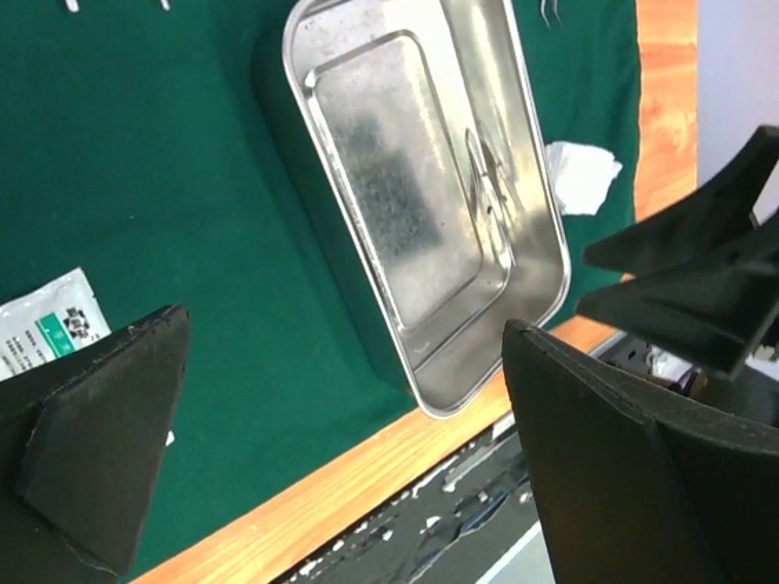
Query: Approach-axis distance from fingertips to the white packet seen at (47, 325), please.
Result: 1.3in more.
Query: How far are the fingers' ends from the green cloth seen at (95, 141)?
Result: Estimated at 5.6in.
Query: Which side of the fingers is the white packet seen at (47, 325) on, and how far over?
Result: From here, 4.7in left.
